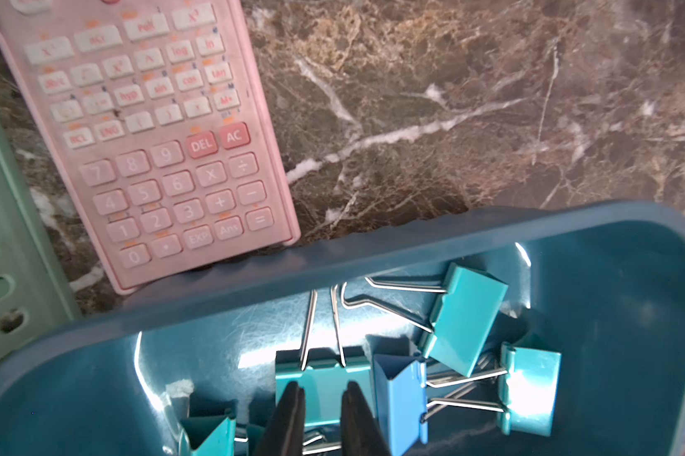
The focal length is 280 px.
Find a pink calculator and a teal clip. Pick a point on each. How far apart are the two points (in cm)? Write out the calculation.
Pink calculator: pixel (147, 131), depth ≈ 10.2 cm
Teal clip: pixel (321, 378), depth ≈ 14.9 cm
Offset in the image plane ≈ 12.4 cm
Depth offset = 14.9 - 10.2 = 4.7 cm
Straight-line distance = √(offset in the image plane² + depth offset²) = √(12.4² + 4.7²) = 13.3 cm
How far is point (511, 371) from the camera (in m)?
0.154
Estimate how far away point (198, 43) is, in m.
0.098
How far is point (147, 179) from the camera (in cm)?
10.6
